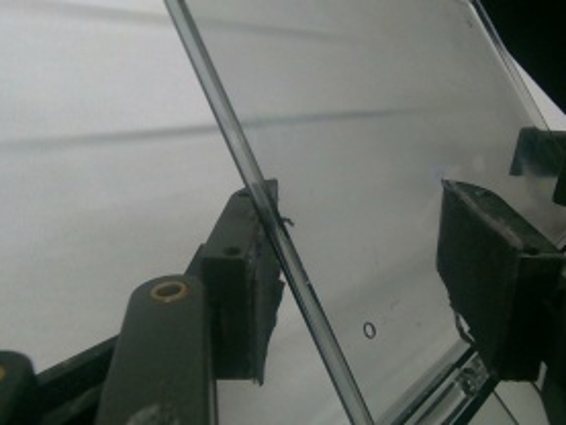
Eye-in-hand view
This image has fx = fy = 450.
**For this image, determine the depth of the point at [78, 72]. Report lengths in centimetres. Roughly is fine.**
15

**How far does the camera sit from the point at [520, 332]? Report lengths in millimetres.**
69

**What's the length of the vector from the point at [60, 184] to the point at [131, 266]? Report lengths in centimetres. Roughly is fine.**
3

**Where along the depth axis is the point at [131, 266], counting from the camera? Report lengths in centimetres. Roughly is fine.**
12

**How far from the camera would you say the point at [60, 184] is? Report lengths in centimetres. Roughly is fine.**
12

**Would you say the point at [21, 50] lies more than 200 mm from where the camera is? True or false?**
false

